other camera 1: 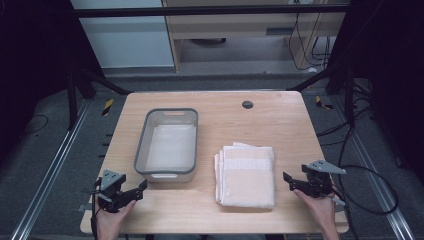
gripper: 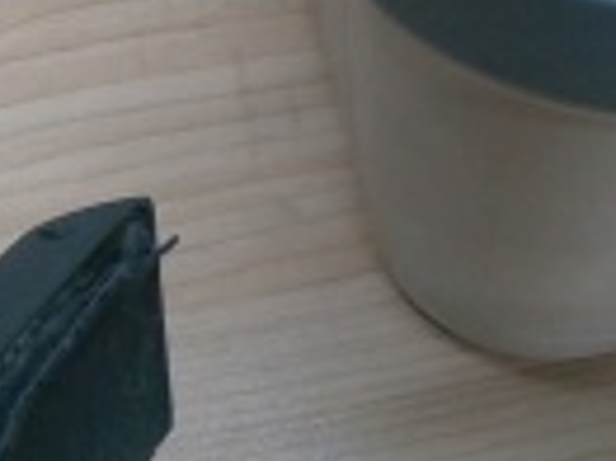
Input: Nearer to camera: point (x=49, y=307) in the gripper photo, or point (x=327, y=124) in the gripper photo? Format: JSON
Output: {"estimate": "point (x=49, y=307) in the gripper photo"}
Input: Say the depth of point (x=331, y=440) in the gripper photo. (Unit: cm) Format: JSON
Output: {"estimate_cm": 16.2}
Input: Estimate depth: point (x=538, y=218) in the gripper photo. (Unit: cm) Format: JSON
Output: {"estimate_cm": 12.8}
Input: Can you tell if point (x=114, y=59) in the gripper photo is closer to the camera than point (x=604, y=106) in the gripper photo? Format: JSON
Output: {"estimate": false}
